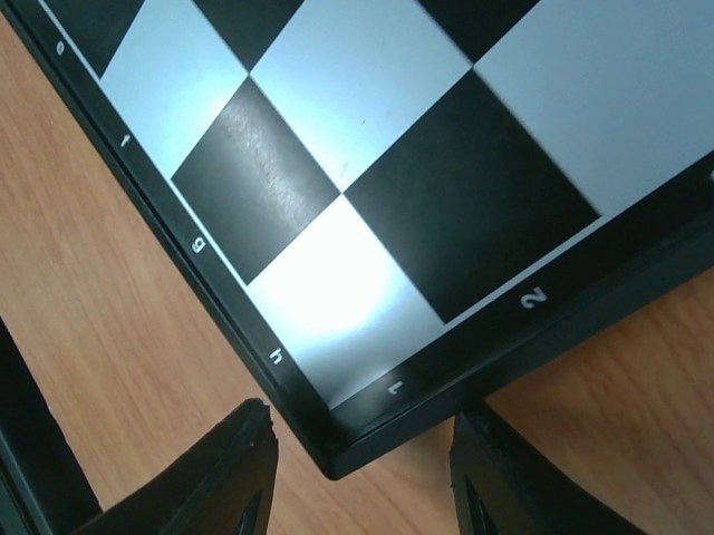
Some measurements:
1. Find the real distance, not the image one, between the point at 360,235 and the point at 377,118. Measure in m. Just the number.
0.022
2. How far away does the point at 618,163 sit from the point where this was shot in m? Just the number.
0.065
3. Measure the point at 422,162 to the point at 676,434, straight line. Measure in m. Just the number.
0.070
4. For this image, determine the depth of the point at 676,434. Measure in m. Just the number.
0.082
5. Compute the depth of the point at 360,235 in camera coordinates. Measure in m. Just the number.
0.084
